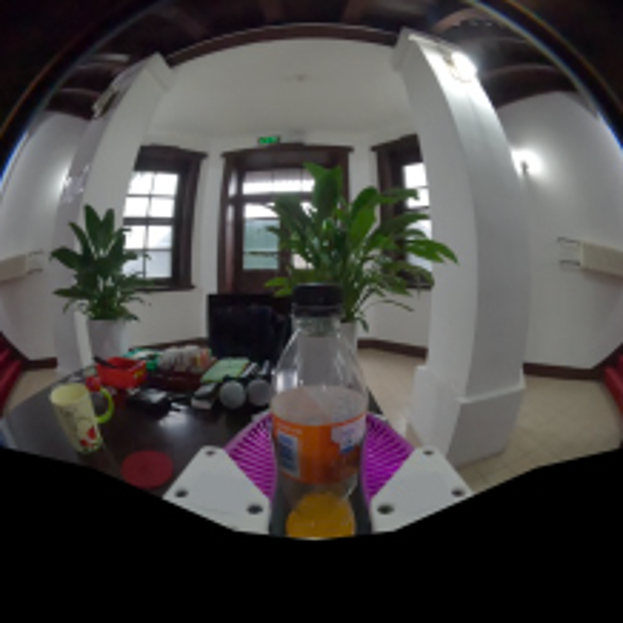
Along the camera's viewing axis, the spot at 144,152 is 213 cm out.
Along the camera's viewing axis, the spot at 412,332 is 304 cm out.
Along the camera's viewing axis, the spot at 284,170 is 333 cm out.
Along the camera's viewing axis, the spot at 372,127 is 267 cm out.
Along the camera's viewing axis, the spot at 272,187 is 338 cm out.
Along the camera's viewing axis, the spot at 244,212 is 343 cm out.
